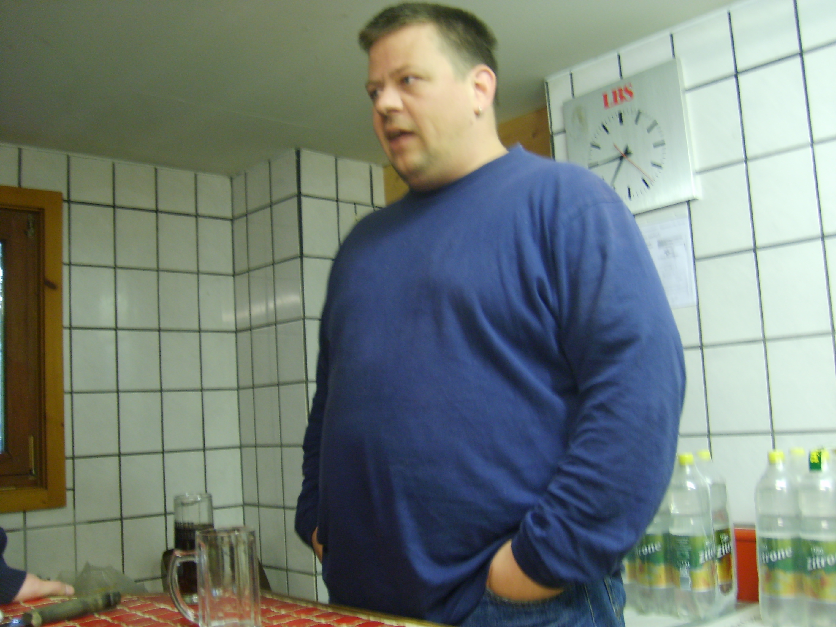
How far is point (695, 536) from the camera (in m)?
1.696
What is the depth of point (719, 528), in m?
1.756
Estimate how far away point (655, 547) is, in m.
1.758
